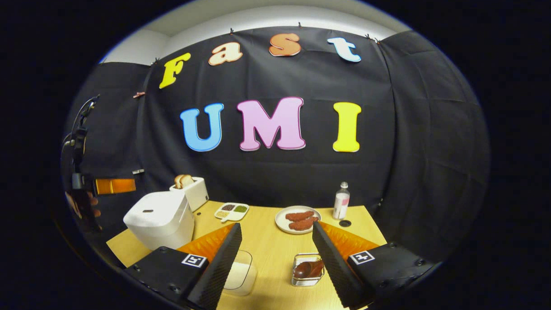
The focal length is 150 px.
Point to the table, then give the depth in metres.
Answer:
(269, 248), 0.404 metres

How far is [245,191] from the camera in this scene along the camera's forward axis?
0.818m

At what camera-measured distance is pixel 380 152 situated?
2.340 feet

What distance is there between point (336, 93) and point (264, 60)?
0.475m

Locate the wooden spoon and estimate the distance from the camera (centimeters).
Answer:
(308,268), 23.1 centimeters

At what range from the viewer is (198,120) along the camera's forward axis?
0.756 meters

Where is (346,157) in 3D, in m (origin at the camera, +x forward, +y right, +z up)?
(0.735, 0.393, -0.012)

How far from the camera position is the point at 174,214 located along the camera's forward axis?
0.336 meters

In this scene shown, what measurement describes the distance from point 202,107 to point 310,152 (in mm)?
695

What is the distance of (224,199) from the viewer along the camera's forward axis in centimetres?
84.1

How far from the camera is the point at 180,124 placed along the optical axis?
0.752 meters

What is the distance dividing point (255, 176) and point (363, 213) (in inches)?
23.92

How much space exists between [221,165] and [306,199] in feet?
1.789

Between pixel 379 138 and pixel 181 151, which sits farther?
pixel 181 151

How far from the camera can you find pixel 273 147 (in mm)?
761

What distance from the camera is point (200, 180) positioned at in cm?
73.1

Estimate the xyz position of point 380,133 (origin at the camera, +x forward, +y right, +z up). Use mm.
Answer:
(700, 632, 156)

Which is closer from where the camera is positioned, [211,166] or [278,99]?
[278,99]
